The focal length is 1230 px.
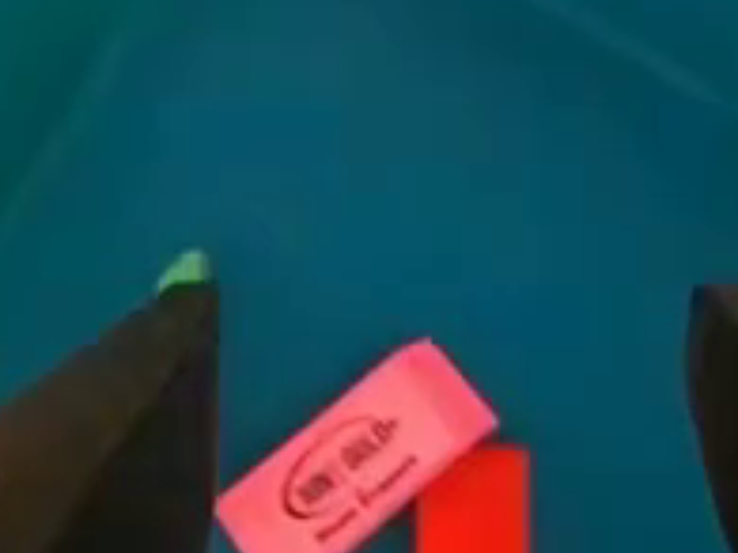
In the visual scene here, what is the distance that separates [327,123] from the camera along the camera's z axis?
23.7cm

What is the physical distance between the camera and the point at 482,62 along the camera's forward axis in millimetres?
239

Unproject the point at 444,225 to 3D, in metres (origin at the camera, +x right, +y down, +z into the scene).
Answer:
(0.014, -0.010, 0.238)

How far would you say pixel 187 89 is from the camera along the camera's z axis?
0.236 metres

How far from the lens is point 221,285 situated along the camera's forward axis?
9.25 inches

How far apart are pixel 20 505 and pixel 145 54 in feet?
0.585

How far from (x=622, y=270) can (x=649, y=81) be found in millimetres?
38

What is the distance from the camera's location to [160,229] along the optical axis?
0.235m

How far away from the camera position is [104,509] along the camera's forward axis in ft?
0.236

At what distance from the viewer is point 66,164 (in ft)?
0.766

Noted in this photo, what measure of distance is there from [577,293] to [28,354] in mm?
105

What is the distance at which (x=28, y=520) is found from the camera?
66mm

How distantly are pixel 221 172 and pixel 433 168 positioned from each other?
41 millimetres

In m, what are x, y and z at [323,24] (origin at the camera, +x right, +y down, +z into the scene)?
(-0.009, -0.050, 0.237)

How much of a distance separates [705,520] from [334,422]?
74 mm

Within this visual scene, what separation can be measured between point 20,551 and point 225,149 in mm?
177

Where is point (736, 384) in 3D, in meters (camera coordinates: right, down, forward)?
(0.029, 0.008, 0.098)

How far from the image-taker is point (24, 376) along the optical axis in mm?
234
